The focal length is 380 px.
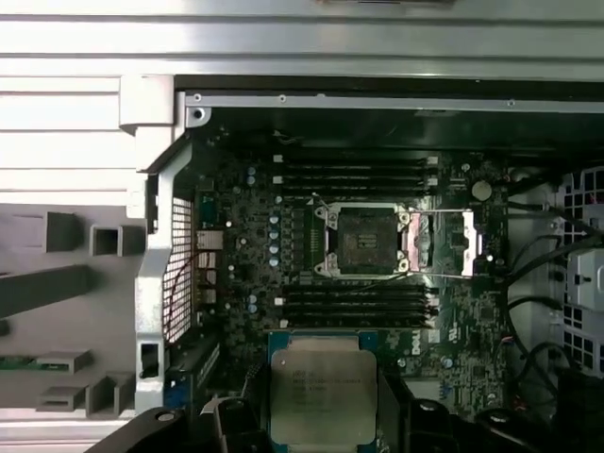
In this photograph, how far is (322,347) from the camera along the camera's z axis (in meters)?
0.153

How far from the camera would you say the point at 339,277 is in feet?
1.213

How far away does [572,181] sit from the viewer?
0.372 metres

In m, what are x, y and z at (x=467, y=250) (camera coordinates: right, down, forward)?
(0.146, 0.017, 0.327)

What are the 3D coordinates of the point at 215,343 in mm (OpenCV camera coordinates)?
(-78, 103, 343)

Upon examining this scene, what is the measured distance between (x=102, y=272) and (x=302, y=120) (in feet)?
0.863

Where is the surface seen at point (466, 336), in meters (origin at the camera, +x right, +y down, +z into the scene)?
(0.167, 0.105, 0.374)

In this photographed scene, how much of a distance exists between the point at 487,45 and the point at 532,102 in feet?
0.700

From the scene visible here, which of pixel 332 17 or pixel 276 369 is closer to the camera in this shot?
pixel 276 369

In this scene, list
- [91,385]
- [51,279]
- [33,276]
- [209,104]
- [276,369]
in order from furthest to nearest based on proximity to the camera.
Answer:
[91,385], [51,279], [33,276], [209,104], [276,369]

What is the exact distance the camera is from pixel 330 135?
0.318 m

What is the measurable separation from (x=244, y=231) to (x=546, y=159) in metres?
0.325

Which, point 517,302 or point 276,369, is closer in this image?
point 276,369

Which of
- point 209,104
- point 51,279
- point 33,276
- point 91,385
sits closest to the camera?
point 209,104

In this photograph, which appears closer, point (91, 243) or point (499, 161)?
point (91, 243)

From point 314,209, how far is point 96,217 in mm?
222

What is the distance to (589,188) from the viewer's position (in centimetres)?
35.0

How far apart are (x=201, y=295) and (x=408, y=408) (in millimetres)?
270

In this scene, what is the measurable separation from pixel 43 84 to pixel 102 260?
0.192 m

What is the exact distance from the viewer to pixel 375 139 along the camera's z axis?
1.101 feet

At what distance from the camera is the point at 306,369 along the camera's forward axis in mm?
151

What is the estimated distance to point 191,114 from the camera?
0.724 ft

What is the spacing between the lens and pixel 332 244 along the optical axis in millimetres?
369
